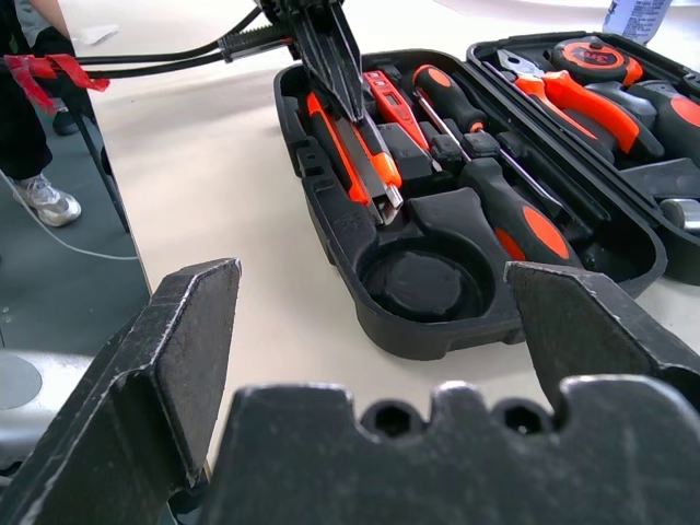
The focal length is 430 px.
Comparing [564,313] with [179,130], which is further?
[179,130]

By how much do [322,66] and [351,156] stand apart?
5.8 cm

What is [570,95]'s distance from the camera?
289 millimetres

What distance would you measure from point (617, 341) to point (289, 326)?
0.144 m

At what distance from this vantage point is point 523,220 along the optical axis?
204 mm

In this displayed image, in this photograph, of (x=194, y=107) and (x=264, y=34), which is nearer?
(x=264, y=34)

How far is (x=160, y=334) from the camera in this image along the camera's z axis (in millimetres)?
62

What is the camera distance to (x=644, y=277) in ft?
0.612

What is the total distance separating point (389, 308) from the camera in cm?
18.5

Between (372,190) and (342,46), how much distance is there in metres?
0.093

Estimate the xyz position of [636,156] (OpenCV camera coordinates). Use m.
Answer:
(0.175, -0.062, 0.258)

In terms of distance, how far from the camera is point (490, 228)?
211 mm

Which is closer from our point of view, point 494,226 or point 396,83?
point 494,226

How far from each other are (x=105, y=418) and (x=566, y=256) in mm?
187

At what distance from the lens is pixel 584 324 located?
0.072 metres

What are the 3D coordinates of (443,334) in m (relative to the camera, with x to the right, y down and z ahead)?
(0.038, 0.028, 0.165)

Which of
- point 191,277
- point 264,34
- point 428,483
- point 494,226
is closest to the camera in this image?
point 428,483

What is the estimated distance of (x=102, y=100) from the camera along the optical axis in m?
0.337

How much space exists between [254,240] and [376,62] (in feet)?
0.592

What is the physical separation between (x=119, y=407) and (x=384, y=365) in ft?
0.430

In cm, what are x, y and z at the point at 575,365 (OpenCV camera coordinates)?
(4.0, 1.9, 7.5)

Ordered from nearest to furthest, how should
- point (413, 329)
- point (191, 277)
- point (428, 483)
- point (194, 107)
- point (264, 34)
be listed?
point (428, 483) < point (191, 277) < point (413, 329) < point (264, 34) < point (194, 107)

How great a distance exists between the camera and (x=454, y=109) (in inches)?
11.20
